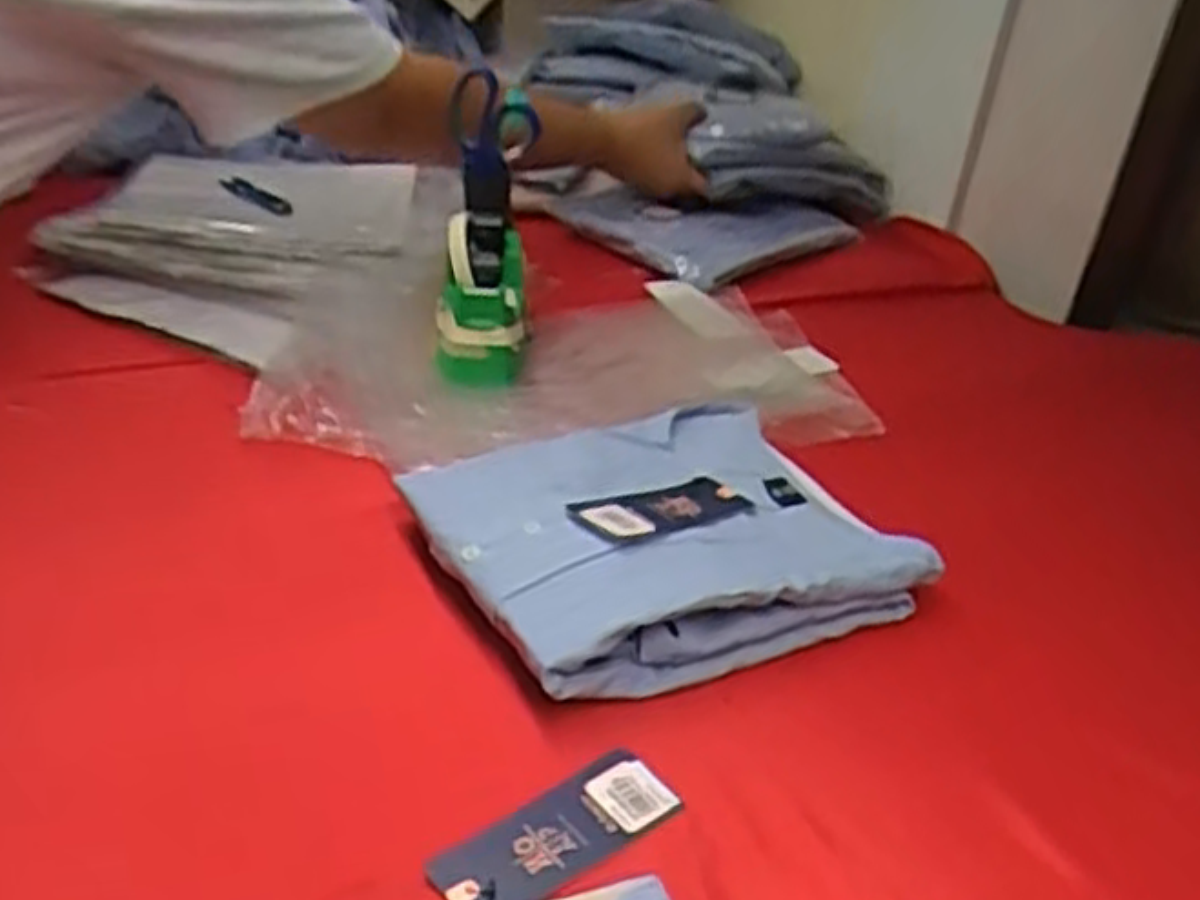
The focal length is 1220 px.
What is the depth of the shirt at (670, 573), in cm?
74.9
